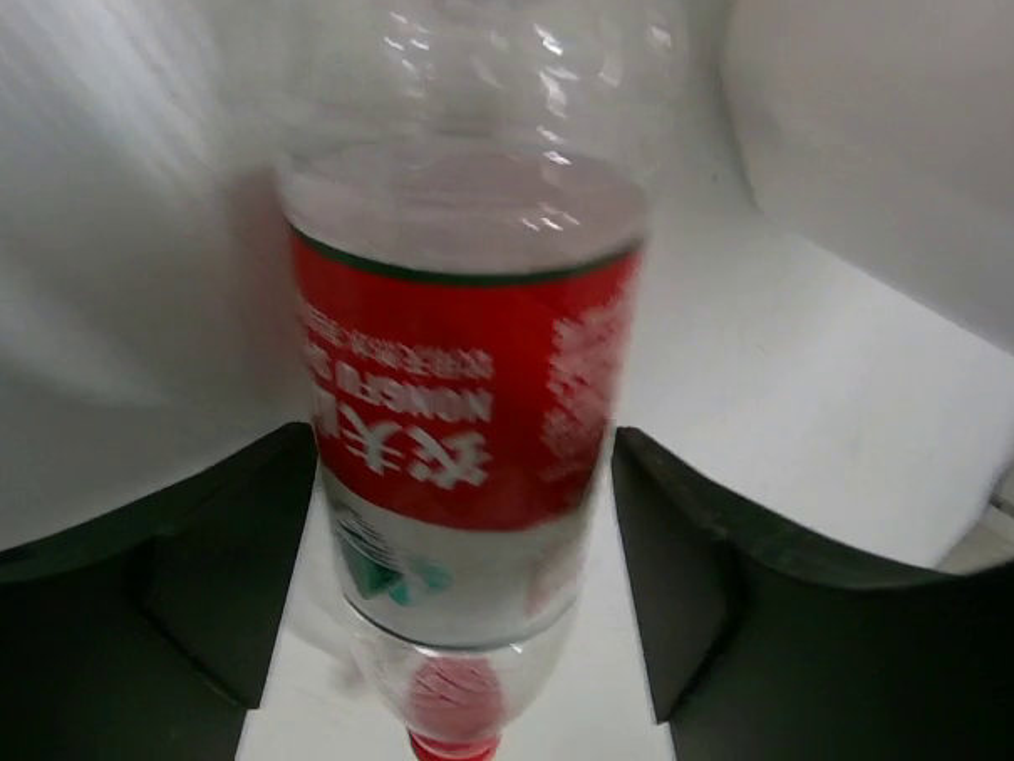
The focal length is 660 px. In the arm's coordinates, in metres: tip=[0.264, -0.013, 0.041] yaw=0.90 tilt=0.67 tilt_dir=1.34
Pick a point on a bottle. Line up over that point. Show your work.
Bottle: pixel (461, 393)
Spot straight below the gripper: (459, 439)
Offset right in the picture ≈ -0.016 m
Offset up in the picture ≈ 0.037 m
Picture right, in the arm's axes = (cos(yaw), sin(yaw)) = (cos(0.90), sin(0.90)) = (0.622, 0.783)
Picture up, in the arm's axes = (-sin(yaw), cos(yaw)) = (-0.783, 0.622)
Move = offset right * picture right + offset up * picture up = -0.016 * (0.622, 0.783) + 0.037 * (-0.783, 0.622) = (-0.039, 0.010) m
New position = tip + move = (0.264, -0.013) + (-0.039, 0.010) = (0.225, -0.003) m
Distance to move = sqrt((-0.039)^2 + 0.010^2) = 0.040 m
Lined up before the move (within 0.02 m)? 0.040 >= 0.02, so no
